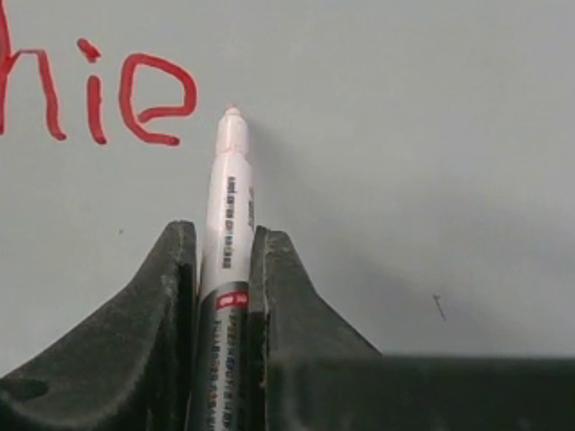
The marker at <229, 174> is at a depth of 0.169 m.
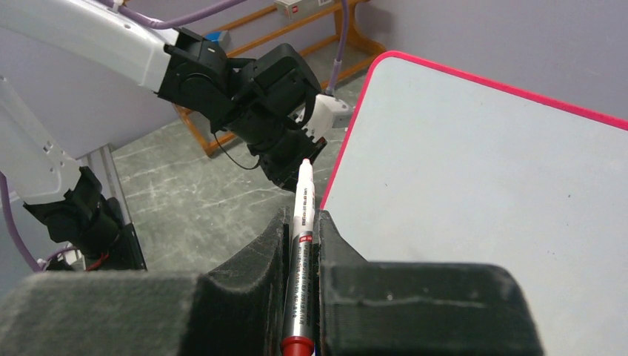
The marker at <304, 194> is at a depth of 0.163 m.
